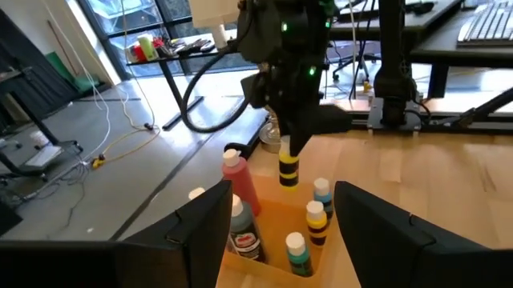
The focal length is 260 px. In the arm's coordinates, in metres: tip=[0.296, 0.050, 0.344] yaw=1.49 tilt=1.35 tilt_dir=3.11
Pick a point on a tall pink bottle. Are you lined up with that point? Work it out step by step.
Tall pink bottle: at (236, 170)
Spot straight below the gripper: below the image
Gap right in the image ~ -0.096 m
Gap up in the image ~ 0.302 m
Image right, in the arm's axes = (cos(yaw), sin(yaw)) = (cos(1.49), sin(1.49)) = (0.081, 0.997)
Image up, in the arm's axes = (-sin(yaw), cos(yaw)) = (-0.997, 0.081)
Move = gap right * image right + gap up * image up = -0.096 * (0.081, 0.997) + 0.302 * (-0.997, 0.081) = (-0.309, -0.071) m
Target = tip + move = (0.296, 0.050) + (-0.309, -0.071) = (-0.013, -0.021) m
Length of the move = sqrt((-0.309)**2 + (-0.071)**2) = 0.317 m
Lined up (within 0.02 m)? 0.317 >= 0.02, so no
